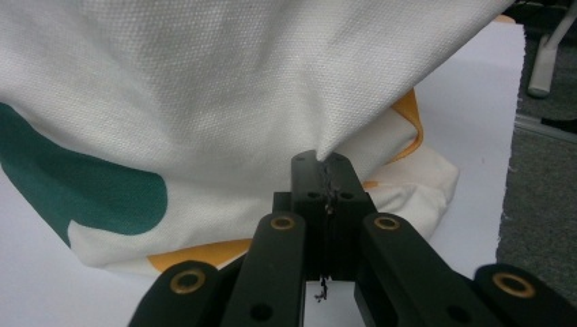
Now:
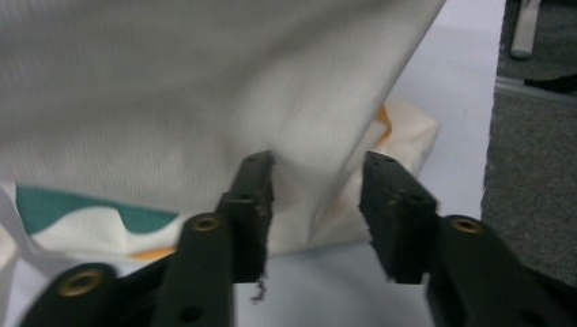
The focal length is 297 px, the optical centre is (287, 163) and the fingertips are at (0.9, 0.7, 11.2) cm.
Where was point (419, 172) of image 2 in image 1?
[438, 225]
